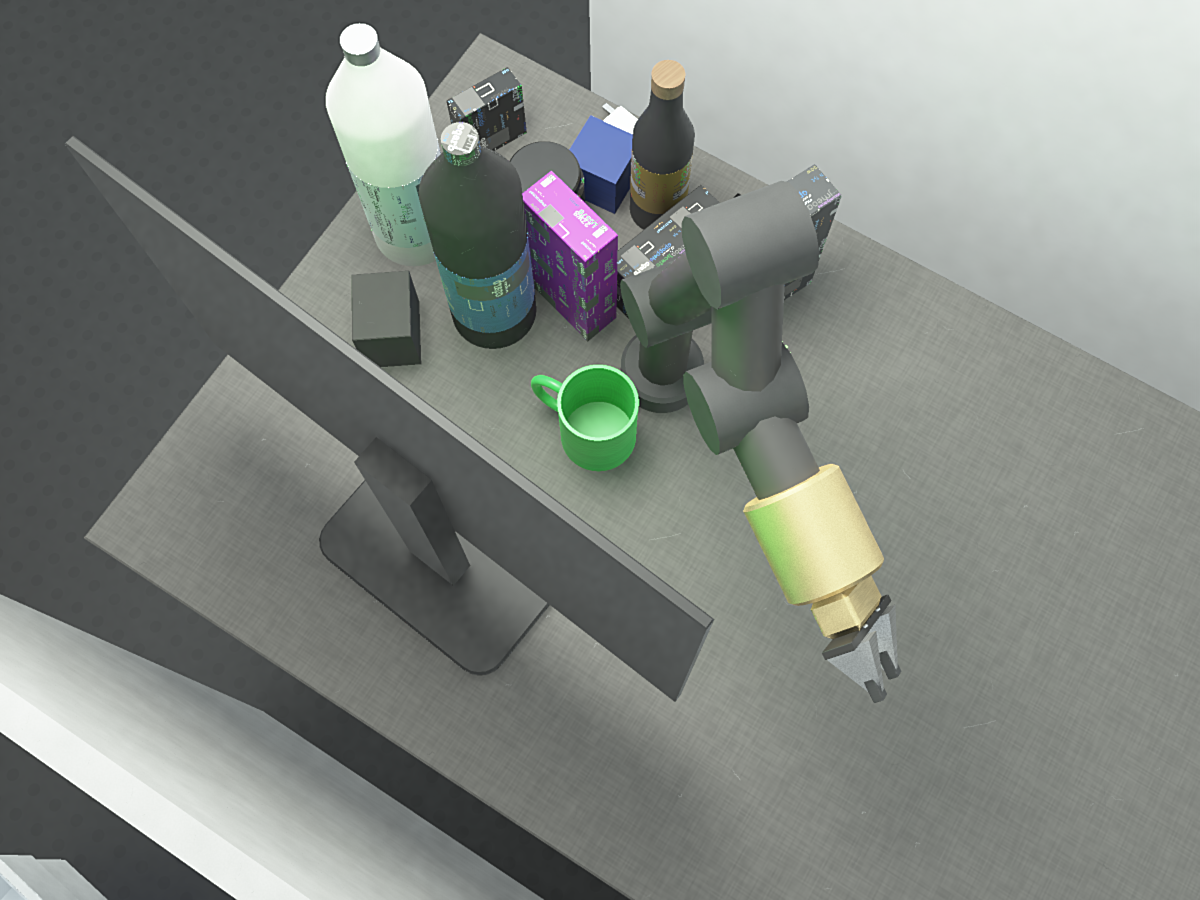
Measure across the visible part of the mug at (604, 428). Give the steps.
True size ≈ 10.0 cm
Opposite edges: (575, 372), (622, 462)
Apparent size = sqrt((622 - 575)^2 + (462 - 372)^2) = 102 px
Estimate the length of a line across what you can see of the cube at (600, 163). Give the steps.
True size ≈ 6.9 cm
Opposite edges: (569, 149), (630, 177)
Apparent size = sqrt((630 - 569)^2 + (177 - 149)^2) = 67 px
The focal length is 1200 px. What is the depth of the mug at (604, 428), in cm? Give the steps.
Depth = focal length * true size / apparent size = 1200 * 10.0 / 102 = 117.6 cm
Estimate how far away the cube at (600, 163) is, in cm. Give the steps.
Depth = focal length * true size / apparent size = 1200 * 6.9 / 67 = 123.6 cm
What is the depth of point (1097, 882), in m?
1.06
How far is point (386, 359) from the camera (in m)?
1.21
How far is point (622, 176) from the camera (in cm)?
123.5
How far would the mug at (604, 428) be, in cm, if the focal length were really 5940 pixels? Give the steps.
Depth = focal length * true size / apparent size = 5940 * 10.0 / 102 = 582.4 cm
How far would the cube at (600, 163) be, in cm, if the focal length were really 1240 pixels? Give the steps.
Depth = focal length * true size / apparent size = 1240 * 6.9 / 67 = 127.7 cm
